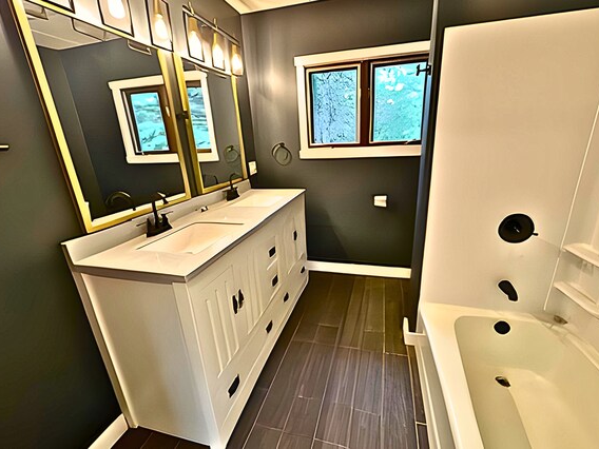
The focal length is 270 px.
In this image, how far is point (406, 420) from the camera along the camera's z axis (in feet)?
4.49

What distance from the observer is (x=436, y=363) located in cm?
121

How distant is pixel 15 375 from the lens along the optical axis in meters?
1.05

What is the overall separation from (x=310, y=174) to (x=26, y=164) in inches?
78.7

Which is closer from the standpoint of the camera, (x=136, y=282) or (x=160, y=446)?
(x=136, y=282)

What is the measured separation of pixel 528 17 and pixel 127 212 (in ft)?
6.84

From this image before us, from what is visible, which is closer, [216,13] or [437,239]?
[437,239]

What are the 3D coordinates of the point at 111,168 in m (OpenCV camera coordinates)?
(-0.93, -0.28, 1.39)

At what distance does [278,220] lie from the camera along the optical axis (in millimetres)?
1958

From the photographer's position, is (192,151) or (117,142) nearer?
(117,142)

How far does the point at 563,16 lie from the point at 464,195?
0.83 meters

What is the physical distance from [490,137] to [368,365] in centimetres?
148

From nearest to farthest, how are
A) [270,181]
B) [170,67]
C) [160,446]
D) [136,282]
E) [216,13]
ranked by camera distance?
1. [136,282]
2. [160,446]
3. [170,67]
4. [216,13]
5. [270,181]

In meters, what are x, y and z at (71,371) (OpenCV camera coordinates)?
(-0.99, 0.64, 1.23)

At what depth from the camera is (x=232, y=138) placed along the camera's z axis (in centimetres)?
240

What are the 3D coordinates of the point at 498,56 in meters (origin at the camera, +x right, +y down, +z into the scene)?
(0.91, -0.77, 1.22)

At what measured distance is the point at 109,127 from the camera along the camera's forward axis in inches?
54.7

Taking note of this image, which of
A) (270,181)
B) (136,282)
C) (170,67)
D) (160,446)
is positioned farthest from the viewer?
(270,181)

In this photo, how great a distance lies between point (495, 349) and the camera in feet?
4.89

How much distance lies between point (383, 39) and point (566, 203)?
5.79 feet

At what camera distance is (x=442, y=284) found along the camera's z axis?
1608 mm

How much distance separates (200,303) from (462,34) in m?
1.68

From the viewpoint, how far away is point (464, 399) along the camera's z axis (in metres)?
1.01
